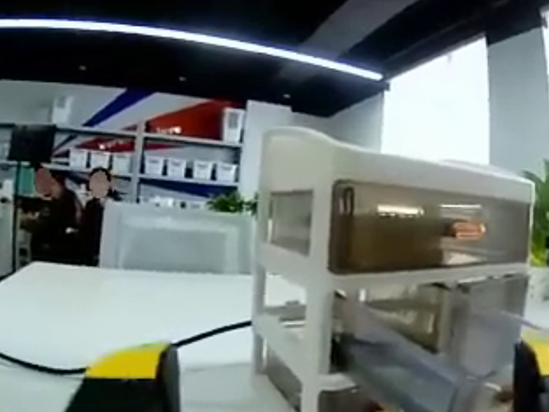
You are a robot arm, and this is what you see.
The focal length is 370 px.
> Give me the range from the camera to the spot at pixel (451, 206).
Approximately 25.4 cm.
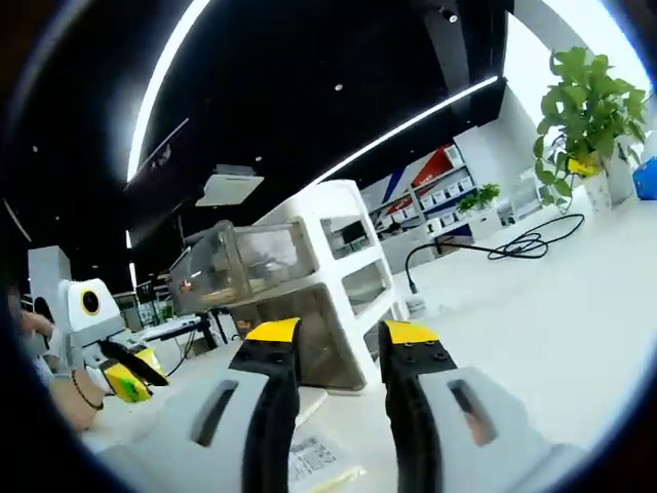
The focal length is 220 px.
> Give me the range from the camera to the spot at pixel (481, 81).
Approximately 241.6 cm.
